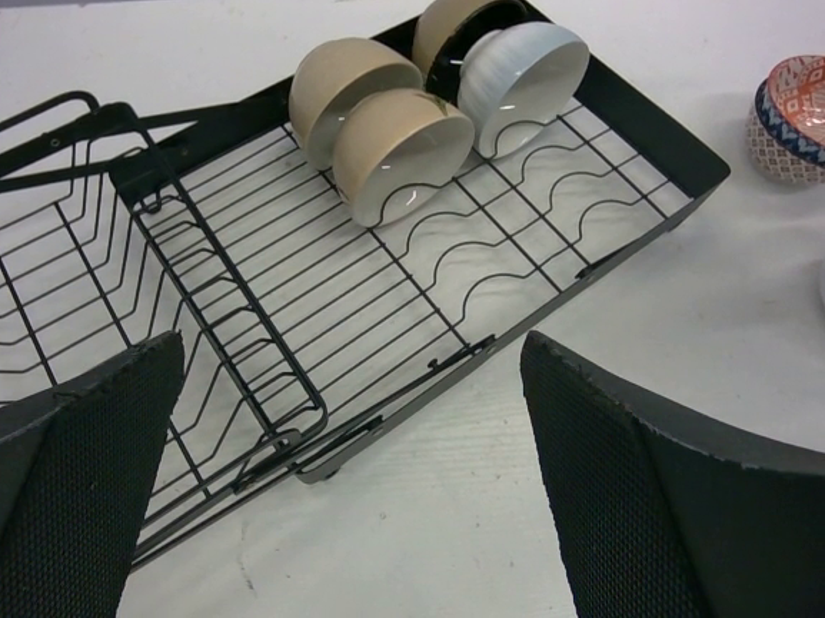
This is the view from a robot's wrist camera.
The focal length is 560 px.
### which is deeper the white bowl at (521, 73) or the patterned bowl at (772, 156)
the patterned bowl

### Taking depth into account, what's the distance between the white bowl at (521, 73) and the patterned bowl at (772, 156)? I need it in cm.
25.6 centimeters

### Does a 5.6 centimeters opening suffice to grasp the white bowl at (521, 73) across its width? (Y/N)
N

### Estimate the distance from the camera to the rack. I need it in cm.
44.4 centimeters

